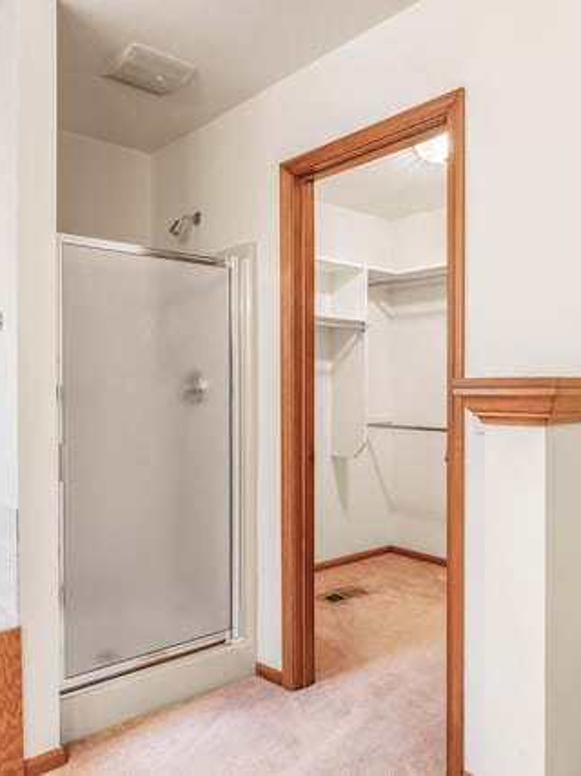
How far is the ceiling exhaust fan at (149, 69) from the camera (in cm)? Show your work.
Endpoints: (115, 57), (187, 83)
Real size ≈ 29.4 cm
Size in the image = √((187 - 115)² + (83 - 57)²) = 77 px
Focal length ≈ 600 px
Distance from the camera = focal length · real size / size in the image = 600 · 29.4 / 77 = 229.1 cm
